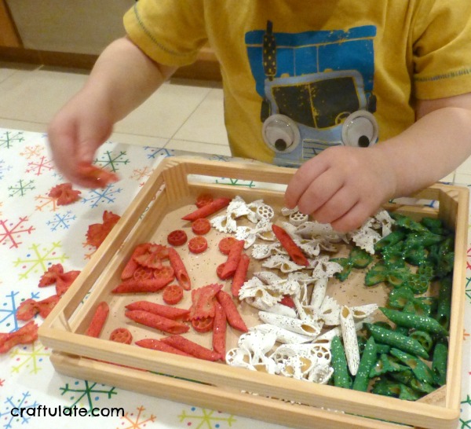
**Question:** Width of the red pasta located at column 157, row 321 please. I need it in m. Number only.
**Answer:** 0.010

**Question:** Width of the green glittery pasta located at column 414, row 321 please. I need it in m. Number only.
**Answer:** 0.009

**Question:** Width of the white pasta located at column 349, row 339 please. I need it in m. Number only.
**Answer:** 0.009

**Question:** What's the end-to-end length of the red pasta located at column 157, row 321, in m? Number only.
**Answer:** 0.046

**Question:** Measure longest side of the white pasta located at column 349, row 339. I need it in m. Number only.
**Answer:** 0.046

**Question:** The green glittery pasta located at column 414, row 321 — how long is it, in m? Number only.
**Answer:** 0.048

